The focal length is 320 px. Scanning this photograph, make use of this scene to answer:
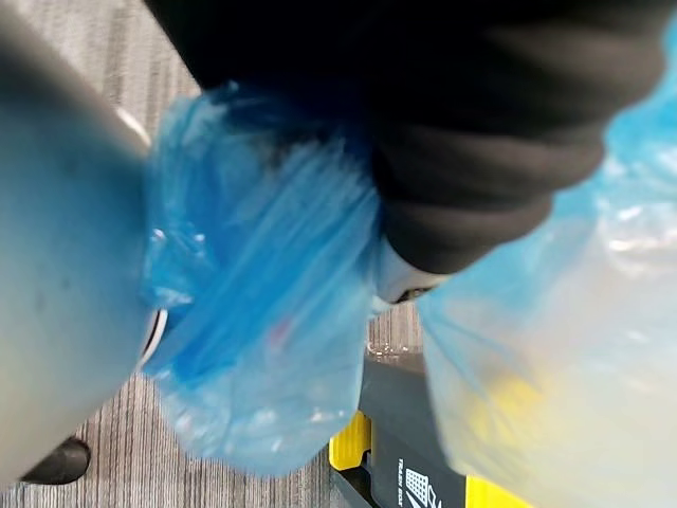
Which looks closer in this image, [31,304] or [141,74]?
[31,304]

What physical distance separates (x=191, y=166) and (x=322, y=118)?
3.4 centimetres

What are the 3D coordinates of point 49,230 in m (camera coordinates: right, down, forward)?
(-0.070, -0.008, 0.075)

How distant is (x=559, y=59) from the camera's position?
4.0cm

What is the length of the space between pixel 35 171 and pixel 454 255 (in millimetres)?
97

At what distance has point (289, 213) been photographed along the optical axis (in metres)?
0.08

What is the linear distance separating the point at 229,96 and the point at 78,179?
0.152 ft

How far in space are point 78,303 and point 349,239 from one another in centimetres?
7.3

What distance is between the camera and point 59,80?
0.09m

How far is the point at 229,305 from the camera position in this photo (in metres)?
0.09

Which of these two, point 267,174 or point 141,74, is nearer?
point 267,174

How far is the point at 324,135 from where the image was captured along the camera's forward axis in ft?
0.25

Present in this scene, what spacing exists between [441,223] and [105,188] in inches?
3.66

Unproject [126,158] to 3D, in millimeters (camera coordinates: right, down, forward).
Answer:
(-71, -34, 104)

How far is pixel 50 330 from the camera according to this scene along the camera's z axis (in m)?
0.08

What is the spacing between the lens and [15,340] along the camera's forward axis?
0.227 ft

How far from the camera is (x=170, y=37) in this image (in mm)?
70

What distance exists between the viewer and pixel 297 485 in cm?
65.5

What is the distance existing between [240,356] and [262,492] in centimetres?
68.5

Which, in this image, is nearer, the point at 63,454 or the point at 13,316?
the point at 13,316

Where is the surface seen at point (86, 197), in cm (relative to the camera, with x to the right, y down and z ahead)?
(-6.9, -1.8, 8.5)
